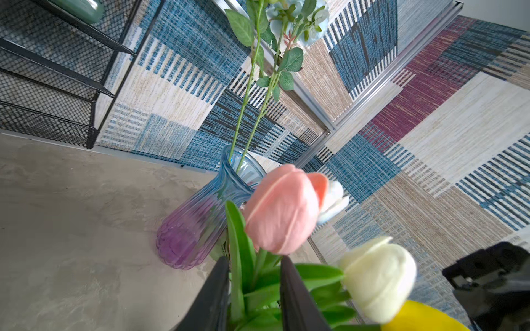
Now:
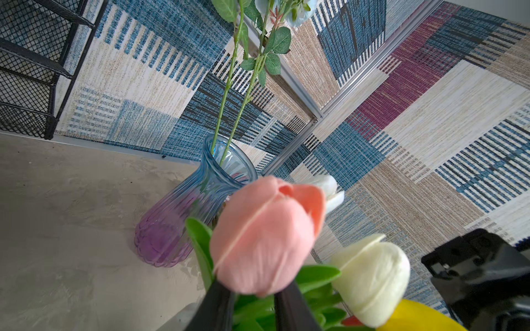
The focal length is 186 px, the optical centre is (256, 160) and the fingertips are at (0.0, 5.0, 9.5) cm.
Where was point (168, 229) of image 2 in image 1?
[186, 234]
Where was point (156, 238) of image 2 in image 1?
[175, 242]
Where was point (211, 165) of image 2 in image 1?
[229, 173]
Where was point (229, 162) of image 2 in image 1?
[244, 171]
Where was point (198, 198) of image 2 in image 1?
[215, 205]
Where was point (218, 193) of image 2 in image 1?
[234, 200]
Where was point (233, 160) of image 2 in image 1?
[248, 169]
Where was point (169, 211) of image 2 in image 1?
[188, 216]
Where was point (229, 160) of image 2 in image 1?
[244, 170]
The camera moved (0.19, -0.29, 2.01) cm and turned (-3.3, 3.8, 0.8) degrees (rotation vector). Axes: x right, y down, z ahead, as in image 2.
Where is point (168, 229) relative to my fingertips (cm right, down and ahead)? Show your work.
Same point in image 1: (186, 234)
Lens distortion: small
Without the rotation = (186, 234) rotated by (3.3, -3.8, -0.8) degrees = (174, 225)
Parallax in x = 174 − 168 = 6 px, too small to triangulate
Estimated depth ≈ 28.9 cm
Right of the camera ≈ -13.6 cm
Down from the camera ≈ 10.1 cm
From the fingertips = (right, down, depth) − fingertips = (-13.6, 10.1, 28.9) − (0.0, 5.0, 9.5) = (-13.6, 5.1, 19.4) cm
Would closing now pinch that exact spot? no
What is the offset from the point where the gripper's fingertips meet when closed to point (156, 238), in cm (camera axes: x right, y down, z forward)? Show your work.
Same point in image 1: (175, 242)
Lens distortion: small
Without the rotation = (175, 242) rotated by (3.3, -3.8, -0.8) degrees = (163, 233)
Parallax in x = 163 − 156 = 7 px, too small to triangulate
Estimated depth ≈ 29.4 cm
Right of the camera ≈ -15.9 cm
Down from the camera ≈ 11.6 cm
From the fingertips = (right, down, depth) − fingertips = (-15.9, 11.6, 29.4) − (0.0, 5.0, 9.5) = (-15.9, 6.6, 19.9) cm
Would closing now pinch that exact spot? no
